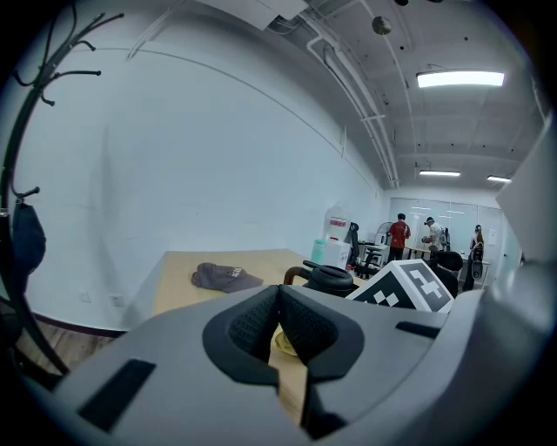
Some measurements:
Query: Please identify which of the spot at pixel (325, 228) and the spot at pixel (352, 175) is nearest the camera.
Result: the spot at pixel (325, 228)
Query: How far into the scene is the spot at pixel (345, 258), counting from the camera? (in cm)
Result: Estimated at 162 centimeters.
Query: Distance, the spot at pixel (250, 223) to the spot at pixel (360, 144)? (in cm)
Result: ~278 centimeters
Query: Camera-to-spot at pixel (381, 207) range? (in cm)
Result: The camera is 374 centimeters from the spot at pixel (381, 207).
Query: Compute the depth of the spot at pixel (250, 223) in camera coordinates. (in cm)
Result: Depth: 107 centimeters.
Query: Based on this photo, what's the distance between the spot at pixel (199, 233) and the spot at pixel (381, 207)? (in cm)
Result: About 495 centimeters apart.
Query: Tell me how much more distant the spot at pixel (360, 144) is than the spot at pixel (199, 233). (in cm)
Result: Looks like 141 centimeters.
